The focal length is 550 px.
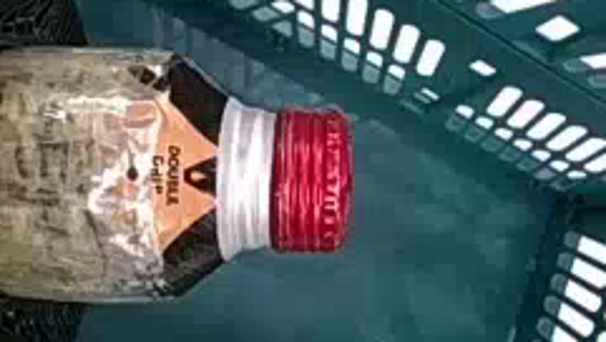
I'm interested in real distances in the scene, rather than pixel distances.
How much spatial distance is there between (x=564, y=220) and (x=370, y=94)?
0.474 ft

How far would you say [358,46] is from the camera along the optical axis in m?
0.277

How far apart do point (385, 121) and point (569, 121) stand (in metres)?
0.102

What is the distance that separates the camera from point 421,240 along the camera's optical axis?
332mm

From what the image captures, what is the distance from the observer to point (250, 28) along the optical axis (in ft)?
0.998

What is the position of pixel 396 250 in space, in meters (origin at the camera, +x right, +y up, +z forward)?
(0.055, -0.047, 0.327)

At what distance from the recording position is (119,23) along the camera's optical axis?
0.954 ft

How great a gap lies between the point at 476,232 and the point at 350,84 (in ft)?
0.402

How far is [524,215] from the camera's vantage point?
1.163 ft

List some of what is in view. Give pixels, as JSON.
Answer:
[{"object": "bottle", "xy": [66, 174]}]

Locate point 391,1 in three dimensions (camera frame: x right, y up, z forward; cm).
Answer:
(3.7, 7.2, 23.1)

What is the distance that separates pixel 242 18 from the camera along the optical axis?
298 millimetres

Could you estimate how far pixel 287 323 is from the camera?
30.5 centimetres

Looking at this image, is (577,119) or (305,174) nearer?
(305,174)

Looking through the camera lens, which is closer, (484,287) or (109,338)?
(109,338)

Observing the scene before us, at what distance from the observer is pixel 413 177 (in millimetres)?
335

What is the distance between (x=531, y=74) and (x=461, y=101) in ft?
0.171

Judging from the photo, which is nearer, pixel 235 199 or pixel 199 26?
pixel 235 199
